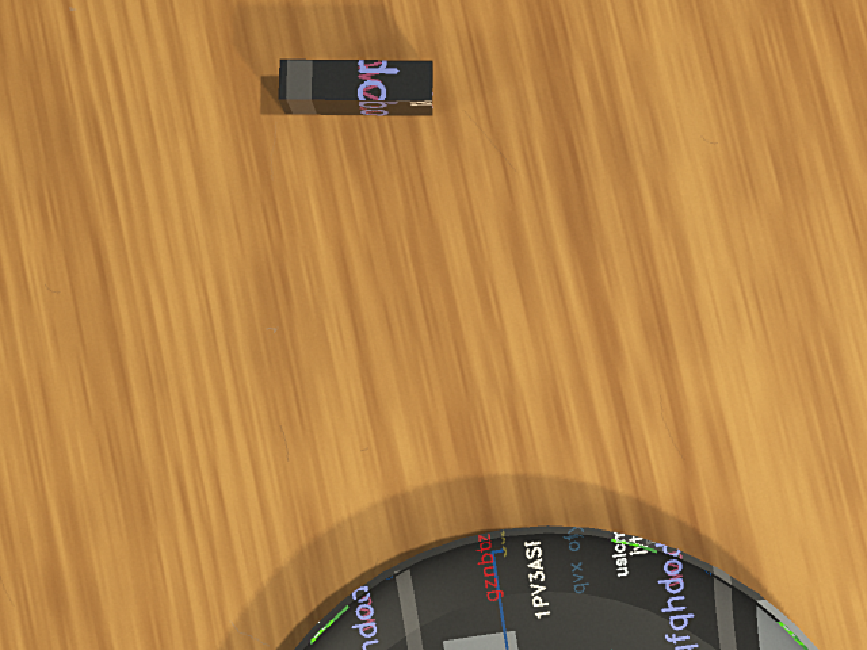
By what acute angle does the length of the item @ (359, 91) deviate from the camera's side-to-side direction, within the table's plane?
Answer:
Approximately 1°.
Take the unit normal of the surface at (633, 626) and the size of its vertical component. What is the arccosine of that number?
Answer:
Approximately 0°.
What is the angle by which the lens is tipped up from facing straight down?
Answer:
Approximately 6°.
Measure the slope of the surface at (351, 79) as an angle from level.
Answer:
Approximately 0°.
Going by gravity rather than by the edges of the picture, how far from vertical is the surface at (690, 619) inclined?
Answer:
Approximately 66°.
